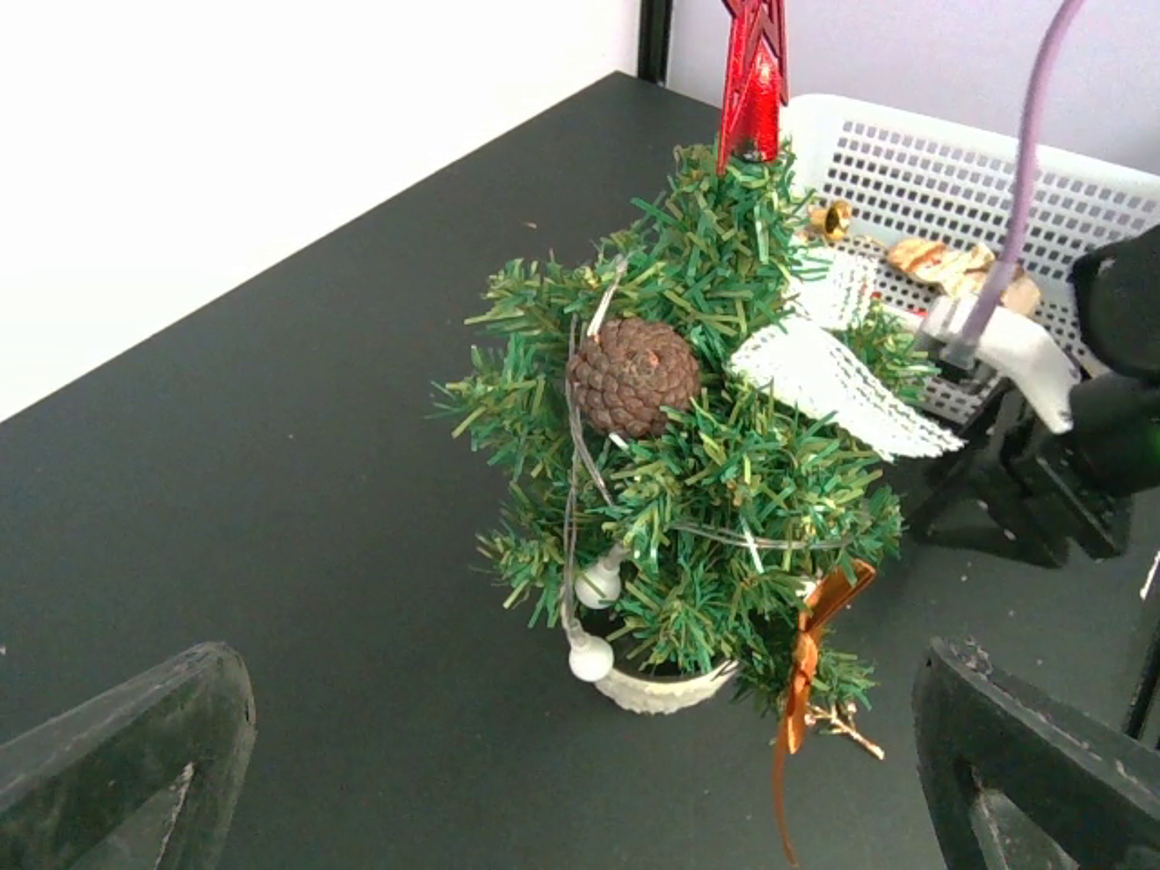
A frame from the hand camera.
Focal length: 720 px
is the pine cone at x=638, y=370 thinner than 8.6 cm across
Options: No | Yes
Yes
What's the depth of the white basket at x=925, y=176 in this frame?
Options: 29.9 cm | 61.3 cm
61.3 cm
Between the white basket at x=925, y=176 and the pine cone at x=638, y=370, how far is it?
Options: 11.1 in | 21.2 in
21.2 in
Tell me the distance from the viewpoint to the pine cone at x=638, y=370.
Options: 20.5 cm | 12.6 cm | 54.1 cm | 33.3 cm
20.5 cm
